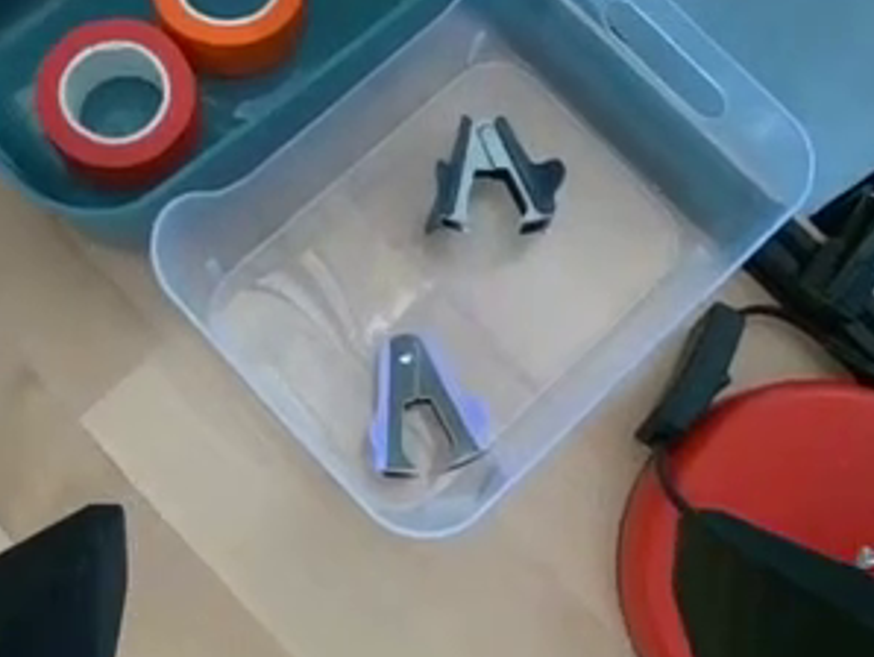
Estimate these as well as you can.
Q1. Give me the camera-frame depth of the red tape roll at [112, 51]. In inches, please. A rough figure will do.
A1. I'd estimate 15 inches.

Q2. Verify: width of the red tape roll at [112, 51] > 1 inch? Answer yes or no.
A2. yes

